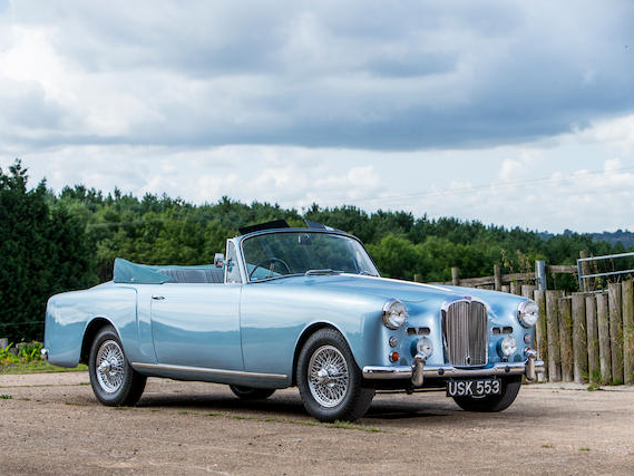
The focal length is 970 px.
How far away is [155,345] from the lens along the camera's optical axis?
1022cm

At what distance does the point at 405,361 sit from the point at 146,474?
114 inches

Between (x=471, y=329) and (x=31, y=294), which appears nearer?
(x=471, y=329)

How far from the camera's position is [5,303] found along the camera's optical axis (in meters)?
39.5

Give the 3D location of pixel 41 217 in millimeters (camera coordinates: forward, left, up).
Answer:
(42755, 12127, 883)

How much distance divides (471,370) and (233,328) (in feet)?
7.65

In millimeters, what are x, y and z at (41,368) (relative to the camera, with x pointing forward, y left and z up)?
(18686, 5300, -2511)

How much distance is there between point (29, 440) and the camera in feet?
24.8

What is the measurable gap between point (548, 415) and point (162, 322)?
401cm

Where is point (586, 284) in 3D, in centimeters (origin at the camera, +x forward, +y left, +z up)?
(1643, -453, -79)

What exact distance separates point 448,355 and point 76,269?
120 feet

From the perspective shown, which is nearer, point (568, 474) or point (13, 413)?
point (568, 474)

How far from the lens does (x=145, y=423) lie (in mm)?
8790

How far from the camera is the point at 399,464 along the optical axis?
20.6 feet

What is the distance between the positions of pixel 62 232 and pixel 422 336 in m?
36.8

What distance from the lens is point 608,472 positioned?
5.99m

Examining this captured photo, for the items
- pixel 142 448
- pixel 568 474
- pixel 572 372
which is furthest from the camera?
pixel 572 372

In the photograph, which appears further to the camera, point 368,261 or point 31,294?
point 31,294

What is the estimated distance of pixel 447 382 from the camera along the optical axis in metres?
8.40

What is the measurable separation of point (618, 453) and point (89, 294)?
6491mm

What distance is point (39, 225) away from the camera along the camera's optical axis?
42.5m

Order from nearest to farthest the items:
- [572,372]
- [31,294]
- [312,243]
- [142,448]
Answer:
[142,448]
[312,243]
[572,372]
[31,294]

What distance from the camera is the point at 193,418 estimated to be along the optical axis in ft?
30.1
